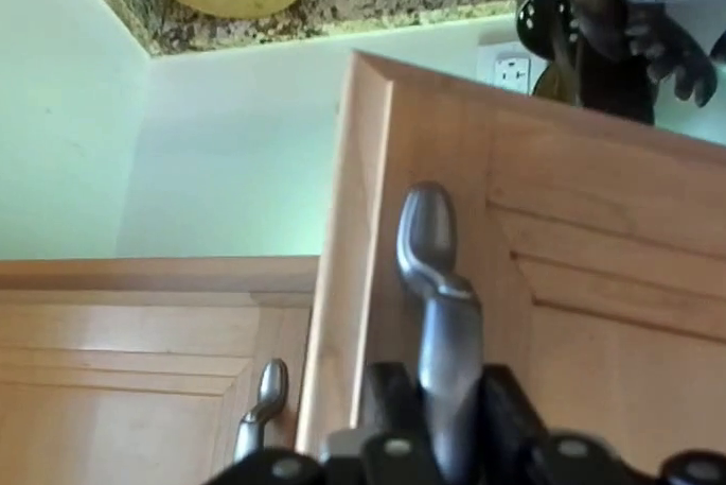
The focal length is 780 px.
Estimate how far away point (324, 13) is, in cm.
83.0
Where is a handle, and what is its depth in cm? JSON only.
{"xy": [449, 341], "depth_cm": 15.7}
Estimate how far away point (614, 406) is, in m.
0.197
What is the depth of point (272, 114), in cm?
84.4
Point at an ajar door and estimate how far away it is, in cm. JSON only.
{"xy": [723, 341], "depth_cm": 20.5}
